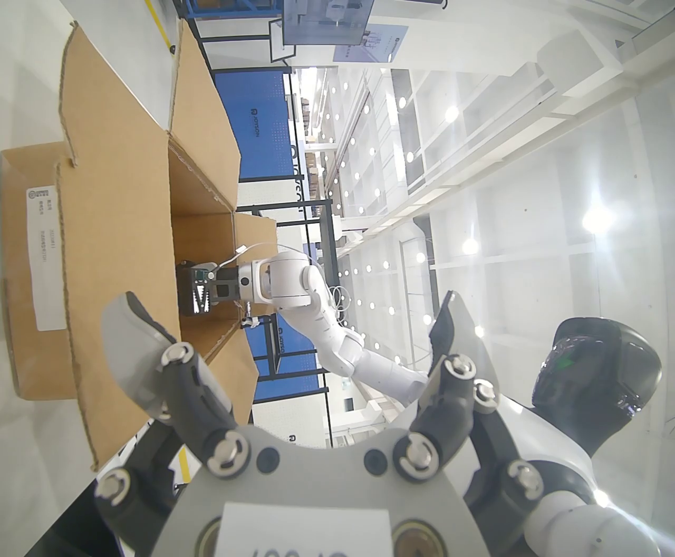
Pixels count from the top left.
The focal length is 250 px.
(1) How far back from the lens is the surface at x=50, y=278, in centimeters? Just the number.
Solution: 24.7
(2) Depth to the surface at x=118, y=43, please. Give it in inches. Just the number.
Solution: 51.9
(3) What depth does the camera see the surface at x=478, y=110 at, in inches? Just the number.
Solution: 149.6
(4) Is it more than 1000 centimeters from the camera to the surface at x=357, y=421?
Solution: no
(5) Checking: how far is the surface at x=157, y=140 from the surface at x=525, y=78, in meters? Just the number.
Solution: 4.920
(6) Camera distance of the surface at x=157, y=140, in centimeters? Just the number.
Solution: 20.1
